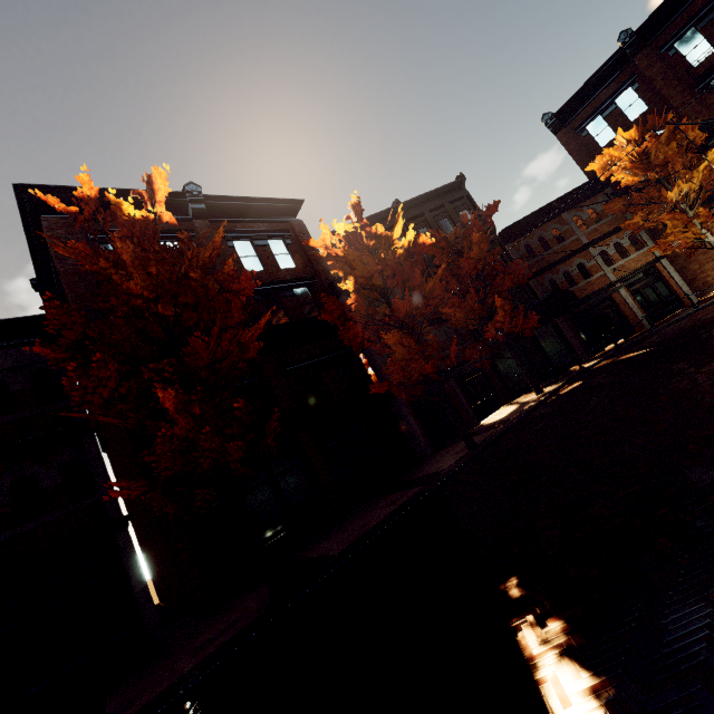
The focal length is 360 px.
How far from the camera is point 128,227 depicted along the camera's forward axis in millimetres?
7945

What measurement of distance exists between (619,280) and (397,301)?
17754 mm

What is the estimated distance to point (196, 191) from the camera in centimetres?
1574

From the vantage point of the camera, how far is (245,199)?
17438mm

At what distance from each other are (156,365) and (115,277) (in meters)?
2.98

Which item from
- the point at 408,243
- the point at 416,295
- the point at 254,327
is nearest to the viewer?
the point at 254,327

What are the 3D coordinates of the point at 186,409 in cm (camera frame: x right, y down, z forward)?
(-369, 115, 775)

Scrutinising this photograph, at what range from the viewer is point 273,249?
17.9 meters

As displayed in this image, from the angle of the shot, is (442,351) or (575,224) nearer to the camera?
(442,351)

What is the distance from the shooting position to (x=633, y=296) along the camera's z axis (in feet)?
72.3

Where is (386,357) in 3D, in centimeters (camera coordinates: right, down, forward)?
(144, 3, 1739)

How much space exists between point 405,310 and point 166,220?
7.26 meters

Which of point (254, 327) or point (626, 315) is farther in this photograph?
point (626, 315)

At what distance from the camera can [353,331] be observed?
13367 mm

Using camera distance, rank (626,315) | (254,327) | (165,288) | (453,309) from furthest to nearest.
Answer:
(626,315)
(453,309)
(254,327)
(165,288)

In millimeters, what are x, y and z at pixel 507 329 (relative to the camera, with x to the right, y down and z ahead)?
(7290, -1328, 17344)

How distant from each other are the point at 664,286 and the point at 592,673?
86.6ft

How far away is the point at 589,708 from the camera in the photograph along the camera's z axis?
2.57 metres

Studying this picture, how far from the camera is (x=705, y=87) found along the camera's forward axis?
19250 mm

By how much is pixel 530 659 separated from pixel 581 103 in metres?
30.8

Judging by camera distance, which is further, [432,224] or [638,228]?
[432,224]

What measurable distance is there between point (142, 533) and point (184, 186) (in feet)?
50.7

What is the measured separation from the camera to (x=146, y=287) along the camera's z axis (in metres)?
8.22
